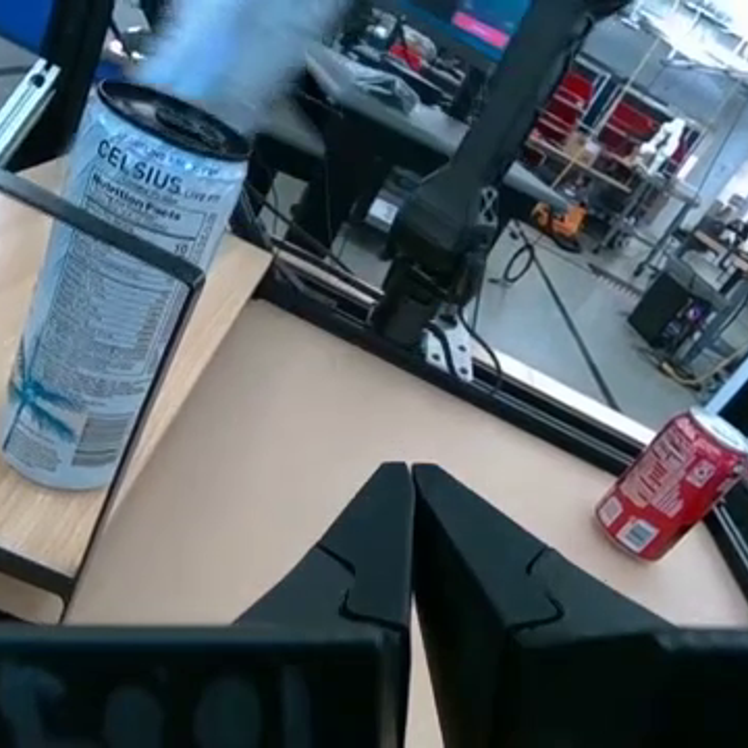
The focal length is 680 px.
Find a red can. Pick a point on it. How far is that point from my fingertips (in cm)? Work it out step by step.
Where the fingertips would meet: at (412, 494), depth ~ 10.9 cm
Red can: at (663, 495), depth ~ 52.0 cm
Ahead = object depth - fingertip depth = 52.0 - 10.9 = 41.1 cm
Right of the fingertips ~ 23.4 cm
Down from the fingertips ~ 7.1 cm
Distance = sqrt(ahead**2 + right**2 + down**2) = sqrt(41.1**2 + 23.4**2 + 7.1**2) = 47.8 cm
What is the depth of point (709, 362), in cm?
439.1
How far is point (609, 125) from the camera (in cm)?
440.6
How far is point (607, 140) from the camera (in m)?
4.45
